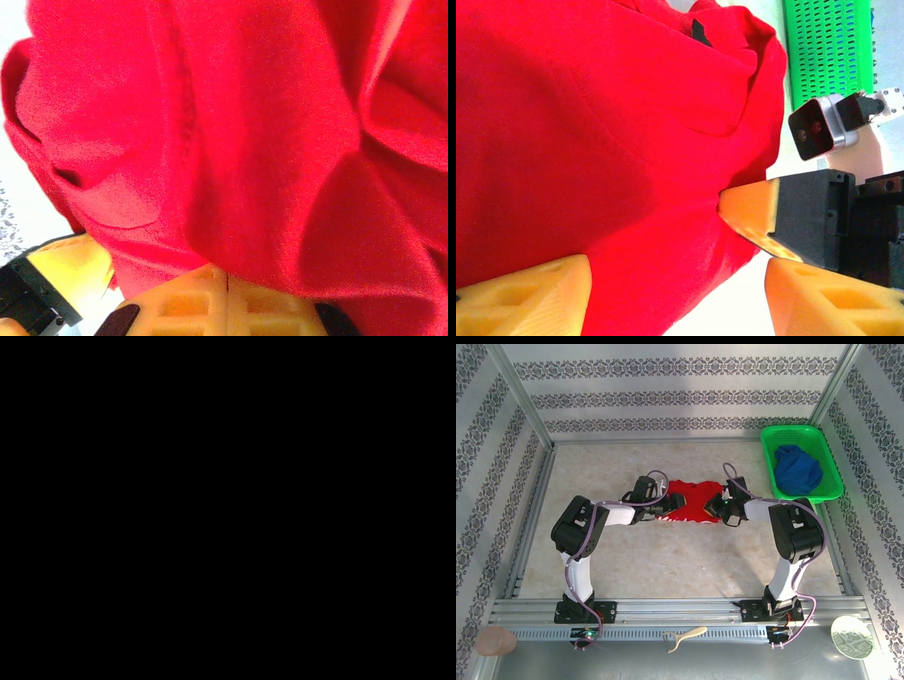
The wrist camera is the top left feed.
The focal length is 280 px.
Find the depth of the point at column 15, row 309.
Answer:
18.1 centimetres
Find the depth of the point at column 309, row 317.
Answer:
5.9 centimetres
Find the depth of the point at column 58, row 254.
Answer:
17.9 centimetres
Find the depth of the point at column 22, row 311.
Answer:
18.3 centimetres
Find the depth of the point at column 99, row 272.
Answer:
17.7 centimetres
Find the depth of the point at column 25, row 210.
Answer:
64.2 centimetres
